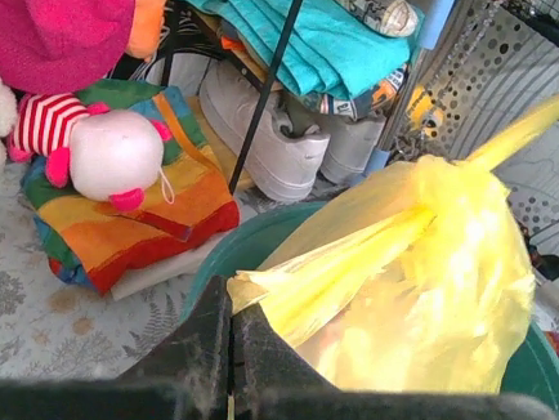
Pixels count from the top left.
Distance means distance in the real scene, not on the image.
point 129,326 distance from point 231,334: 0.484 meters
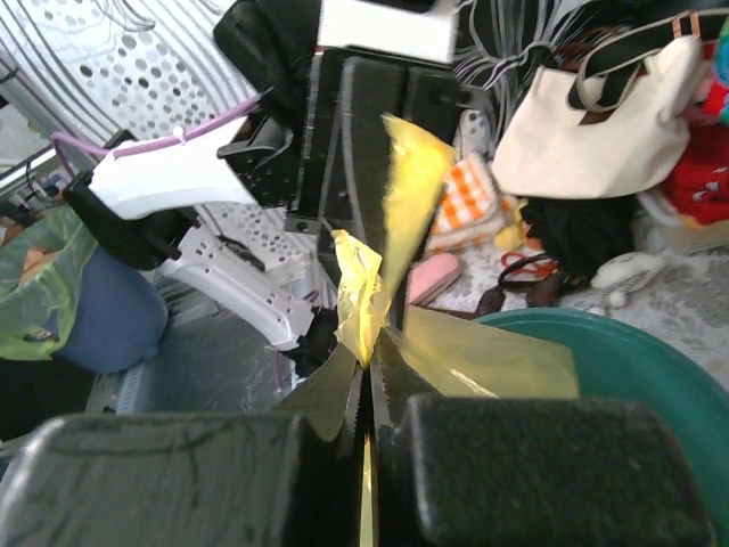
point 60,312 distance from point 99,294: 0.067 meters
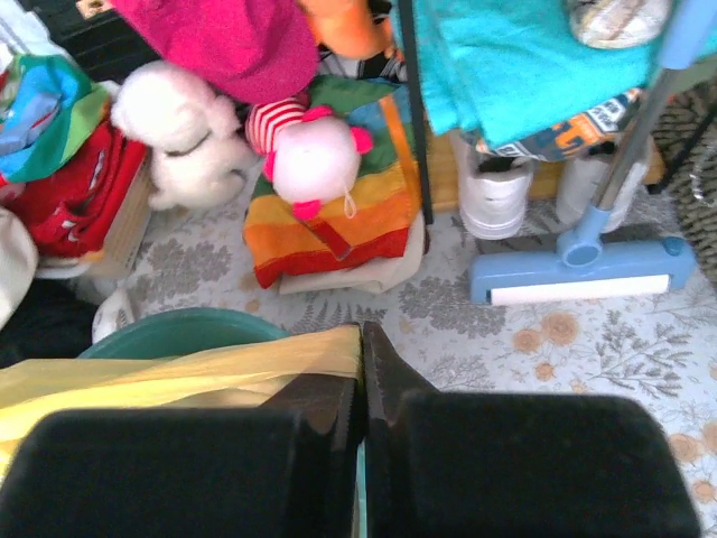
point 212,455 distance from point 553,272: 0.485 meters
